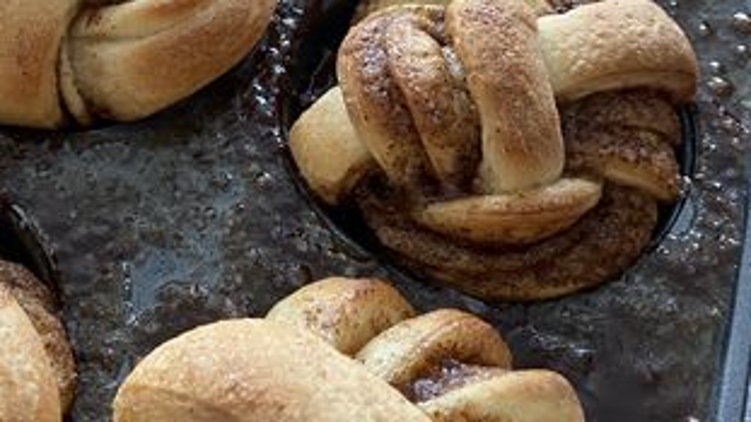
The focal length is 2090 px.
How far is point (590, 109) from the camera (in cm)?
39.7
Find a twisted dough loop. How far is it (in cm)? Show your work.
Pixel: (503, 121)
Endpoints: (295, 126), (677, 121)
Span in the image = √((677 − 295)² + (126 − 121)²) = 382 px
True span ≈ 7.1 cm
Distance = focal length × true span ÷ span in the image = 2090 × 7.1 ÷ 382 = 38.8 cm
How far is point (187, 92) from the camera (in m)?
0.410
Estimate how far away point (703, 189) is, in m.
0.403
